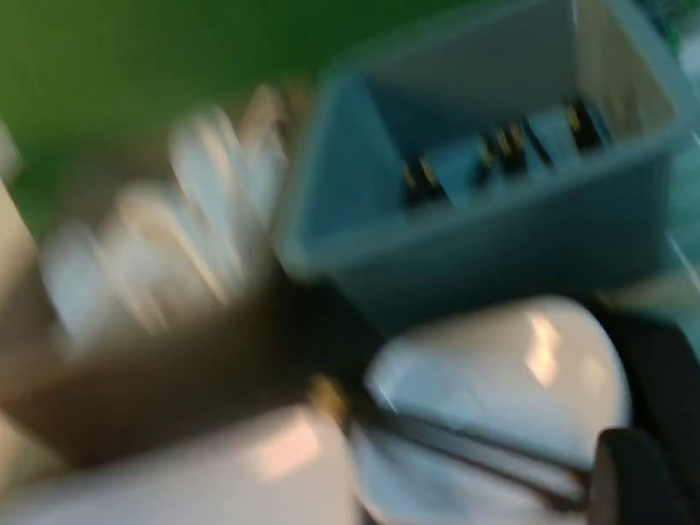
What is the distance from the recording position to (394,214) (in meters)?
0.57

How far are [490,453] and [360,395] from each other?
0.297 feet

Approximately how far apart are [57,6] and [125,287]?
0.25 metres

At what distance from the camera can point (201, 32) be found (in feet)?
2.12

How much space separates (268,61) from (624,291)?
0.37 m

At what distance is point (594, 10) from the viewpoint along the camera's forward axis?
22.14 inches

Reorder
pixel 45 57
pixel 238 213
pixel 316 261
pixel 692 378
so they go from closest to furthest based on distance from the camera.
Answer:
pixel 692 378 → pixel 316 261 → pixel 238 213 → pixel 45 57

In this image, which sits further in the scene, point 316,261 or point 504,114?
point 504,114

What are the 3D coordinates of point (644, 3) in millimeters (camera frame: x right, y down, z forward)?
(234, -206, 607)

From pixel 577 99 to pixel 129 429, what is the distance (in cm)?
41.4

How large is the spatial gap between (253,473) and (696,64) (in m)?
0.48

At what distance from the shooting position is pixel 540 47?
60.2 centimetres

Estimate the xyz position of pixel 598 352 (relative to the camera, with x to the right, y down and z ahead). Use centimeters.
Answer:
(11.5, 4.2, 35.2)

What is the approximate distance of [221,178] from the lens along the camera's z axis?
0.58m

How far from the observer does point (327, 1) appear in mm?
627

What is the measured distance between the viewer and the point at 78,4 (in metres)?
0.64

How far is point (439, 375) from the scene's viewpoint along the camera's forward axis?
1.314ft

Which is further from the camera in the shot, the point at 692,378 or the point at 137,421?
the point at 137,421

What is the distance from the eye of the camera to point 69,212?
667 mm

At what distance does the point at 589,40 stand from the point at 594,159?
26.4cm

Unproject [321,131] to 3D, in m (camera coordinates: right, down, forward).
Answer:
(-0.020, -0.090, 0.544)

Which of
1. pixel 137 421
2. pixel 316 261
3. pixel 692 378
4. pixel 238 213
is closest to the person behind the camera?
pixel 692 378

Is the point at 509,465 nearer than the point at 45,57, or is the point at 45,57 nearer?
the point at 509,465
